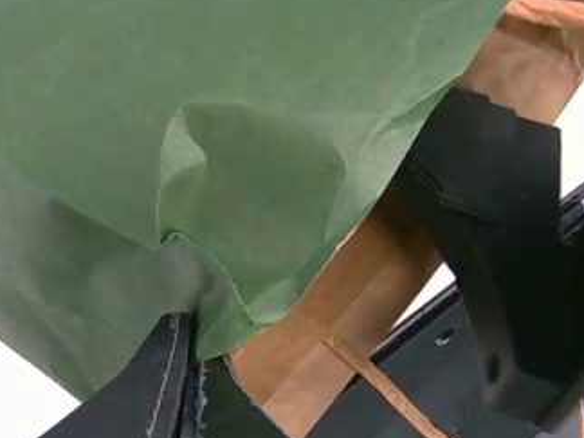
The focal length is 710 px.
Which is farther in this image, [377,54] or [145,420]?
[377,54]

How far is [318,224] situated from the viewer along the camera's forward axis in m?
0.122

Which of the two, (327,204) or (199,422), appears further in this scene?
(327,204)

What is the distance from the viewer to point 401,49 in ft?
0.451

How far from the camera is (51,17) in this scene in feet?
0.461

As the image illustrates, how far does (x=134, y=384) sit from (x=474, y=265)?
0.380ft

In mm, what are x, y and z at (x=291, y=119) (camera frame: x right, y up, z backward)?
(0, 18, -128)

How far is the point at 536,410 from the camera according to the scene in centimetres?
18.3

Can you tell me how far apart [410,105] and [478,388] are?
0.435m

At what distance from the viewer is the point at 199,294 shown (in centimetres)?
12.4

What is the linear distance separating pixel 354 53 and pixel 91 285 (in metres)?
0.069

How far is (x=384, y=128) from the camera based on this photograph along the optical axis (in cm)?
13.1

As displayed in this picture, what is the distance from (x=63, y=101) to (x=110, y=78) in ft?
0.033

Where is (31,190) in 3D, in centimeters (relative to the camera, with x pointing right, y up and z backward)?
(-4.9, 0.6, -13.1)

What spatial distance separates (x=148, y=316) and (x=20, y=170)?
3.7 cm

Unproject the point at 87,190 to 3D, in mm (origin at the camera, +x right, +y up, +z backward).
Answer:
(-37, 5, -127)

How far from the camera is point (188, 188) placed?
12.3 centimetres

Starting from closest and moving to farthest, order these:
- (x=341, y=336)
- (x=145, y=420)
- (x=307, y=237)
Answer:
1. (x=145, y=420)
2. (x=307, y=237)
3. (x=341, y=336)

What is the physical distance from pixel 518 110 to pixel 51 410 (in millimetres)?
253

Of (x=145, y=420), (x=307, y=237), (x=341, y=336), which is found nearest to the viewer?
(x=145, y=420)

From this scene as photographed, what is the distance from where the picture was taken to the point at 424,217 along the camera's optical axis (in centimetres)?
20.6

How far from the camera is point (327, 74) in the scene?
134 mm

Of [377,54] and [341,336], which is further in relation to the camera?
[341,336]
